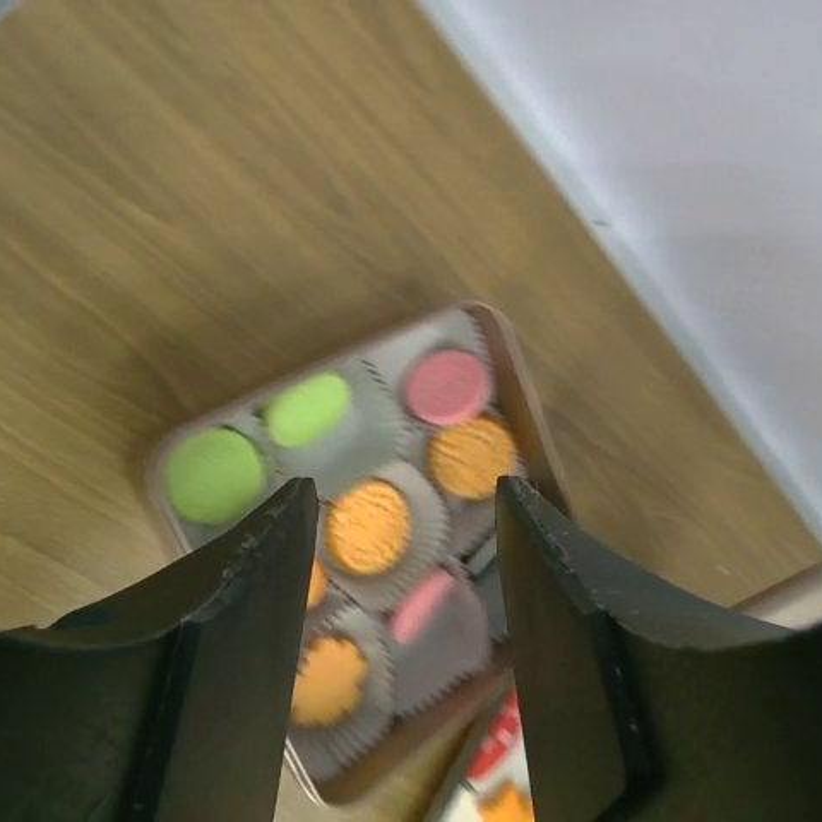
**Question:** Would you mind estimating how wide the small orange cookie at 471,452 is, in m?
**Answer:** Close to 0.05m.

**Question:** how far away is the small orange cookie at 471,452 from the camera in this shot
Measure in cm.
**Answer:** Around 36cm.

